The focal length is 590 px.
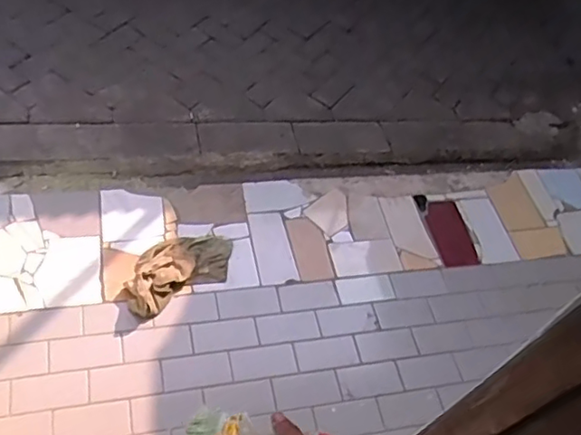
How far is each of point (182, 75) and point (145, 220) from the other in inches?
29.97

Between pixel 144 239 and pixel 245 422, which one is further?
pixel 144 239

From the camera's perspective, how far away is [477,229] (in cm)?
219.0

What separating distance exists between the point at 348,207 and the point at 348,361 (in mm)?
595

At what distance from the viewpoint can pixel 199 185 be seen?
7.016ft

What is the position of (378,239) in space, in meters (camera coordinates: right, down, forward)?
(0.313, 0.077, 2.099)

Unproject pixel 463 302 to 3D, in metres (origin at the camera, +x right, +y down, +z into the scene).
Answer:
(0.589, 0.289, 2.011)

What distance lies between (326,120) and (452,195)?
1.936 feet

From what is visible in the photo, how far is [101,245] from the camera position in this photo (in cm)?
186.2

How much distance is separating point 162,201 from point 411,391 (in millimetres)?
1018

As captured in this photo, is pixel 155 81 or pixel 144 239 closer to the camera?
pixel 144 239

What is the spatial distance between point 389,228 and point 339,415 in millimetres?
725

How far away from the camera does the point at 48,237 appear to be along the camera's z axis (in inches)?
73.30

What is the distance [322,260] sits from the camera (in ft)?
6.594

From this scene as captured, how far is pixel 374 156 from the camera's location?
2.459 m

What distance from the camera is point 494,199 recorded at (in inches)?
90.47

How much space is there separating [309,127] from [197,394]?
1.190 meters

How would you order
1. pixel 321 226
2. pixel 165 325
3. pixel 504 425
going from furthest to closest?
pixel 321 226 → pixel 165 325 → pixel 504 425

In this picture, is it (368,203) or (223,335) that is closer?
(223,335)

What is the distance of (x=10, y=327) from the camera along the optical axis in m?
1.666

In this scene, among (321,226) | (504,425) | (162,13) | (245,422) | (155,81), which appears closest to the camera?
(504,425)

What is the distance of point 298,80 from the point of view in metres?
2.497

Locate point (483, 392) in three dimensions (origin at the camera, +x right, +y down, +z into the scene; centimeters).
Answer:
(19.9, 18.1, 60.7)
